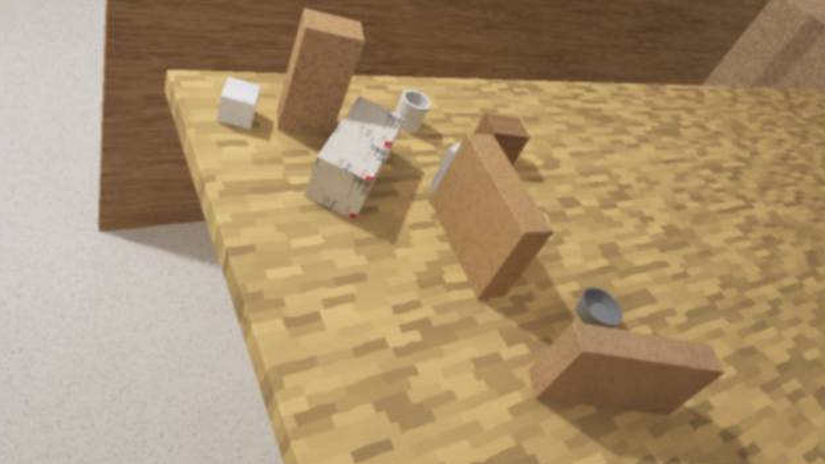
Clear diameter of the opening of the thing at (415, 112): 3 cm
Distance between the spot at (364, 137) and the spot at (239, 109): 12 cm
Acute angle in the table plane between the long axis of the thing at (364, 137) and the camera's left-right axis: 75°
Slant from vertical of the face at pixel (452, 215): 0°
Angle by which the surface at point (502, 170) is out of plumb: 90°
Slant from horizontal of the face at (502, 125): 0°
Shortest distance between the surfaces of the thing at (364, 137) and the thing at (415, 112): 5 cm
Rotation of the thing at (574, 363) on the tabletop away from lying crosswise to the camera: 4°
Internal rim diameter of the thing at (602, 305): 4 cm
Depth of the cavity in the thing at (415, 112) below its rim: 3 cm
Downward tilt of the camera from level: 43°
